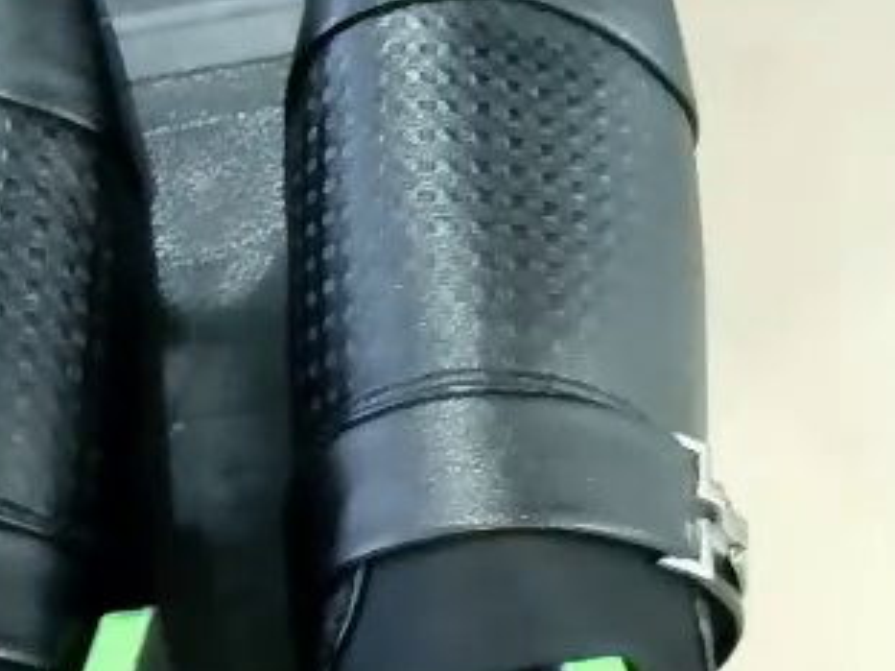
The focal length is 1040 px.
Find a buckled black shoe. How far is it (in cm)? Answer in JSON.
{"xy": [496, 283], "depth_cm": 14.7}
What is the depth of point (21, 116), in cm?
16.4
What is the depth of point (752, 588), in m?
0.316
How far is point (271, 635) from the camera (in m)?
0.214
